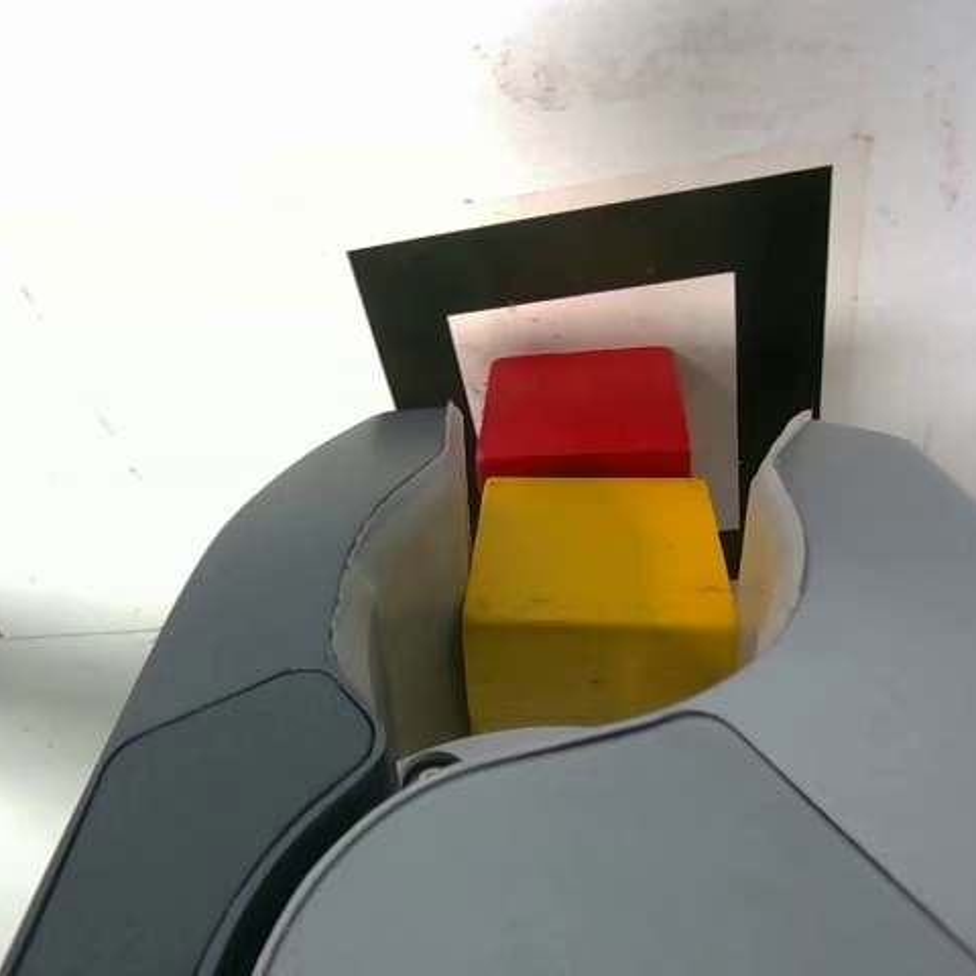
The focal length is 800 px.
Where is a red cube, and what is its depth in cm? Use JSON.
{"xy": [570, 415], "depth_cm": 15.7}
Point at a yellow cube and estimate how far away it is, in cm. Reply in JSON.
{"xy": [541, 619], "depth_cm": 11.4}
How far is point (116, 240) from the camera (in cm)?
17.4
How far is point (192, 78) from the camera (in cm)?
15.2
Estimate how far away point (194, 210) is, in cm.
16.8
